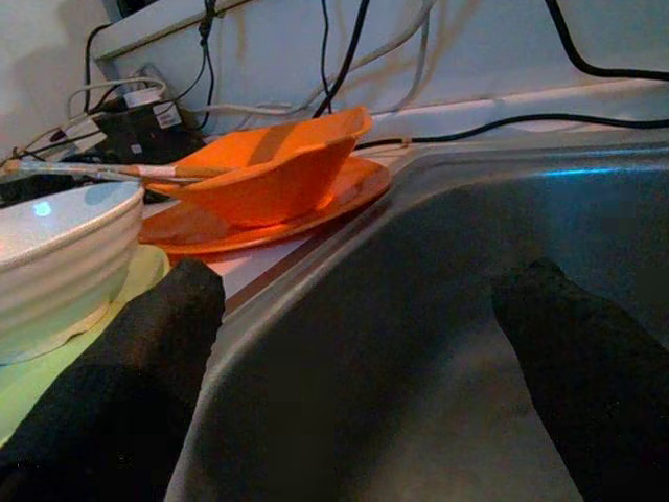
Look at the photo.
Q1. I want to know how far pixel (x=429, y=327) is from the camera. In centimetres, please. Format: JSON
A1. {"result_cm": 35.0}

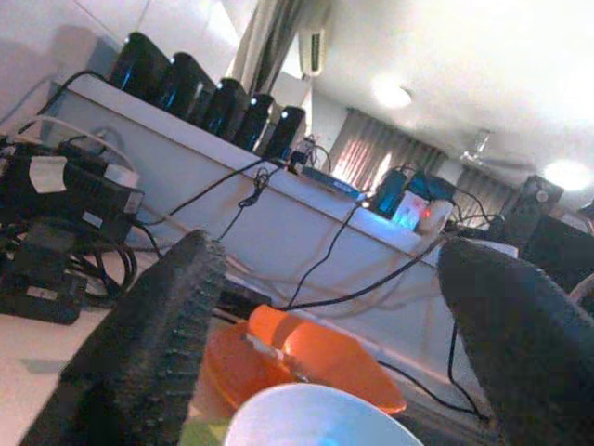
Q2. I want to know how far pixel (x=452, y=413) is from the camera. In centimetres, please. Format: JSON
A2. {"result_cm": 60.5}

